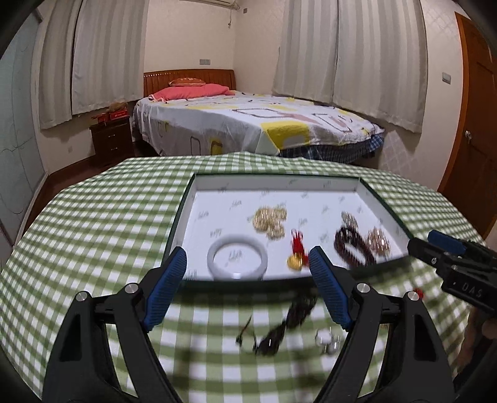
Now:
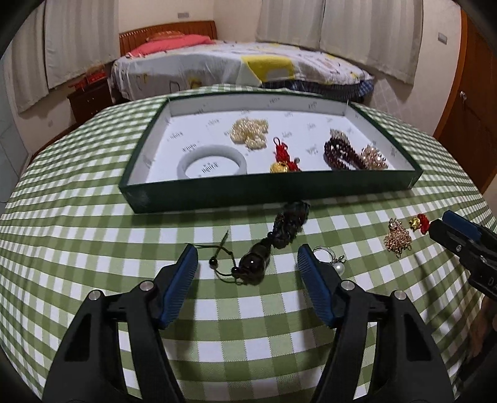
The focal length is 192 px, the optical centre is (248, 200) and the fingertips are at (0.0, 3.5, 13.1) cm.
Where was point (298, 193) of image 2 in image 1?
[309, 284]
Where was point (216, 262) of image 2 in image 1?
[241, 340]
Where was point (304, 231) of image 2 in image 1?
[311, 318]
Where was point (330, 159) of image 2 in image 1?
[339, 247]
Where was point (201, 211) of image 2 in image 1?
[229, 296]
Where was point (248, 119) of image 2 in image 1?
[269, 209]
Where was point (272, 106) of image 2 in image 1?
[290, 187]
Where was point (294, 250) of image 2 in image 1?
[302, 331]
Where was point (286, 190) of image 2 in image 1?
[299, 285]
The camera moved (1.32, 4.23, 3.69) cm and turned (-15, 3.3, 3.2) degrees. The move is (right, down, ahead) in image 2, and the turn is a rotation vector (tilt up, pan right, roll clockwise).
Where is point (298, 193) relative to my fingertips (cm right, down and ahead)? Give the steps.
Match in image 1: (309, 284)
Lens distortion: too large to triangulate
Estimated depth ~ 16.1 cm
Right of the camera = (x - centre x) * depth / focal length = (298 - 248) * 16.1 / 192 = 4.2 cm
Down from the camera = (y - centre y) * depth / focal length = (193 - 200) * 16.1 / 192 = -0.6 cm
From the fingertips = (right, down, depth) - fingertips = (4.2, -0.6, 16.1) - (0.0, 3.5, 13.1) = (4.2, -4.1, 3.0) cm
Between the fingers? no
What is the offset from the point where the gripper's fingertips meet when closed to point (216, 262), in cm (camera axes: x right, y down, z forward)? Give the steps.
Match in image 1: (241, 340)
Lens distortion: too large to triangulate
Estimated depth ~ 12.8 cm
Right of the camera ~ -2.2 cm
Down from the camera ~ 4.4 cm
From the fingertips = (right, down, depth) - fingertips = (-2.2, 4.4, 12.8) - (0.0, 3.5, 13.1) = (-2.2, 0.9, -0.3) cm
Between the fingers? maybe
